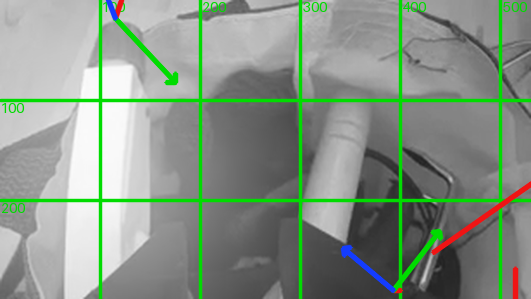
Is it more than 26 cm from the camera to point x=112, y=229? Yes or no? No
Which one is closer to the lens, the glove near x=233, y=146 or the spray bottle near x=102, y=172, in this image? The spray bottle
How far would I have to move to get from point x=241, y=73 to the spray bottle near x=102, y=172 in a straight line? Approx. 7.8 cm
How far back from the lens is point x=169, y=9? Approx. 37.1 cm
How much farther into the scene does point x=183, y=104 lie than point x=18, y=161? Approx. 4.3 cm
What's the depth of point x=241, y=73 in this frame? Approx. 19.0 cm
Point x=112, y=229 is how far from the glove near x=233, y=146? Approx. 8.8 cm
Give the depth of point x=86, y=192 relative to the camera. Approx. 12.1 cm
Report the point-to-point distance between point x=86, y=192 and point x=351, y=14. Approx. 11.4 cm
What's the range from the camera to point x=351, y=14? Approx. 19.4 cm
